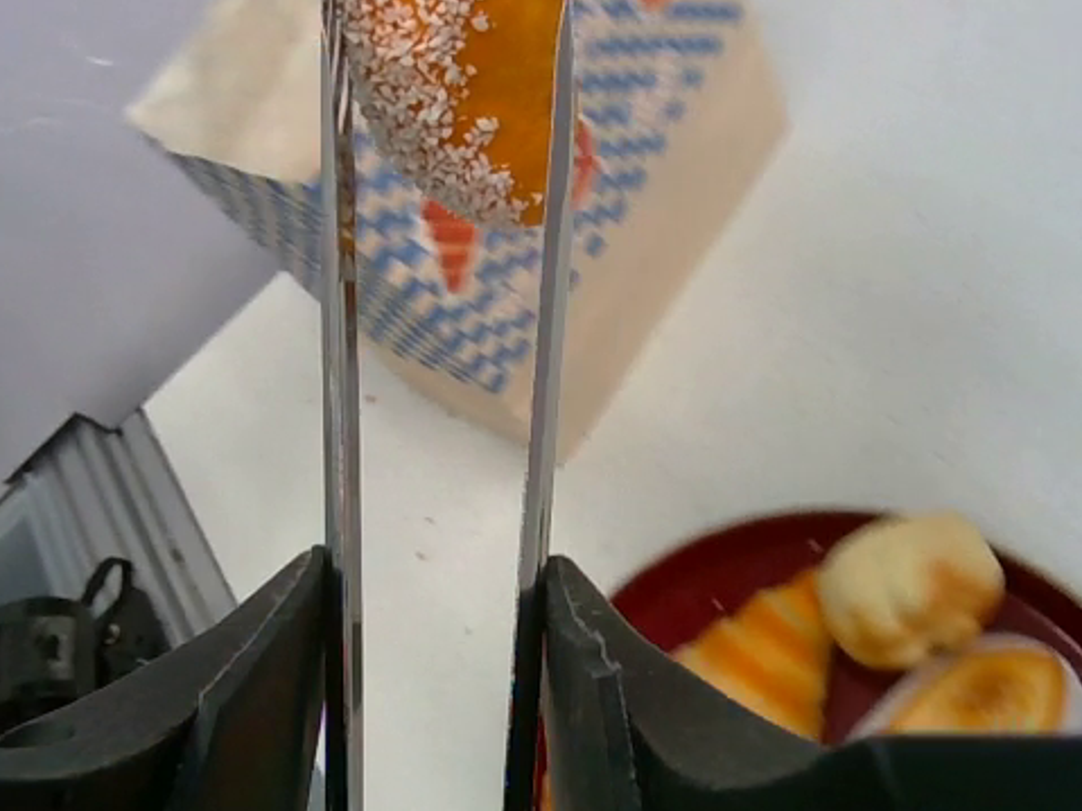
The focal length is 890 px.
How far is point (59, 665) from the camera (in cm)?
52.8
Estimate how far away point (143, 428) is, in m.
0.792
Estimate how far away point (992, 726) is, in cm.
36.4
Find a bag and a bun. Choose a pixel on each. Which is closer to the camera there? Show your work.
Bag: pixel (683, 114), depth ≈ 50.1 cm
Bun: pixel (913, 588), depth ≈ 36.7 cm
Comparison: 36.7 < 50.1
Closer: bun
